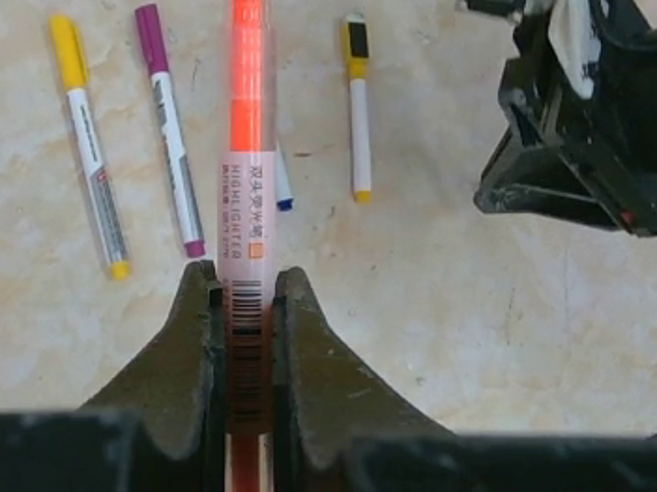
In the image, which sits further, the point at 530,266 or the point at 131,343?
the point at 530,266

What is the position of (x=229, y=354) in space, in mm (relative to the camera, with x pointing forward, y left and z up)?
(98, 13, -14)

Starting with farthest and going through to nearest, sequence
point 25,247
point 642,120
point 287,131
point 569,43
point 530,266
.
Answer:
point 530,266, point 287,131, point 25,247, point 642,120, point 569,43

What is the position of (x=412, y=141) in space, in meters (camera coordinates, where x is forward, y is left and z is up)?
(0.430, -0.048, 0.061)

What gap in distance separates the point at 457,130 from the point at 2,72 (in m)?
0.259

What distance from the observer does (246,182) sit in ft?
0.385

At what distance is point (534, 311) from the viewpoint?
435 millimetres

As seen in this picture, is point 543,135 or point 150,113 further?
point 150,113

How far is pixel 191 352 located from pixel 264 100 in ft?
0.143

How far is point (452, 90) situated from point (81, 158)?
8.81 inches

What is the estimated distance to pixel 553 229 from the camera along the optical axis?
0.452m

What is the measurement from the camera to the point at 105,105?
0.370 meters

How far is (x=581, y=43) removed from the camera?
266 mm

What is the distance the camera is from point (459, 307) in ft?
1.375

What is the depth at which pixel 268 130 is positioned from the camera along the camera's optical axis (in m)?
0.119

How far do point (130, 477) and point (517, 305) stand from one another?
0.414m

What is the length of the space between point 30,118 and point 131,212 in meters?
0.070

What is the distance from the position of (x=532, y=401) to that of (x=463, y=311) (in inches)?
2.44

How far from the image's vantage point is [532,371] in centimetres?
42.7

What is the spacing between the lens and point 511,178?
1.185 ft

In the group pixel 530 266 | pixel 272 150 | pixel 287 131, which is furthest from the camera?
pixel 530 266

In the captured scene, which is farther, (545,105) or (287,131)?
(287,131)

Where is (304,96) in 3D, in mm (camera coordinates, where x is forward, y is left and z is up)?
(412, 14, 85)
